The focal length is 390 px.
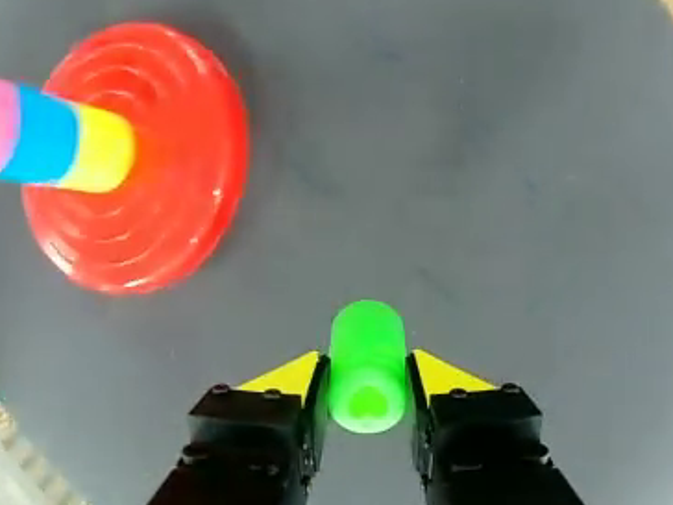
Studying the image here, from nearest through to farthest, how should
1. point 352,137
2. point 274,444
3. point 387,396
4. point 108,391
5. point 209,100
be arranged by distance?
point 274,444 < point 387,396 < point 209,100 < point 352,137 < point 108,391

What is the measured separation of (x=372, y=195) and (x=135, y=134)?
14.6 centimetres

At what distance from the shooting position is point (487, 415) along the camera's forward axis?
0.243ft

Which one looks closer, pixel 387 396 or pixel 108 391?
pixel 387 396

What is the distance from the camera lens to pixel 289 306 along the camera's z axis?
234 mm

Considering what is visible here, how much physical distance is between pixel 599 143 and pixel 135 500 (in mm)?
467

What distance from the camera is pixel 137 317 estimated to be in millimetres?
241

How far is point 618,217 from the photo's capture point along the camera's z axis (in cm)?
21.3

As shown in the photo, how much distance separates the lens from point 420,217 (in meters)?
0.222

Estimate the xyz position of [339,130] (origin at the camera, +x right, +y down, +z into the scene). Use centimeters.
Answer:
(0.1, -7.0, 21.9)

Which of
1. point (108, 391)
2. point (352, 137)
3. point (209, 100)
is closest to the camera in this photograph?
point (209, 100)

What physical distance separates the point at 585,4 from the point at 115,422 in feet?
1.553

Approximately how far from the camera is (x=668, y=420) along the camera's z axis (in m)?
0.232

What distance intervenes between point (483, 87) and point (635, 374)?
24.5 cm

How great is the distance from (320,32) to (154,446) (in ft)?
1.042

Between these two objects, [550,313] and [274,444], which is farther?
[550,313]

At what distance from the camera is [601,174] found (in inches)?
8.28

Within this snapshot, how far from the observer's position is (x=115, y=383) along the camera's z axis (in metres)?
0.250

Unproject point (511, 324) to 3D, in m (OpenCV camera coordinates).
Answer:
(0.109, 0.048, 0.228)

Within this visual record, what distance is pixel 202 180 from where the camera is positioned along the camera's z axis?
0.668 ft

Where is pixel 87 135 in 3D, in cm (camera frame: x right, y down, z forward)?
(-12.6, -5.4, 16.0)

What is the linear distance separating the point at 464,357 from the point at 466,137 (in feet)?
0.448
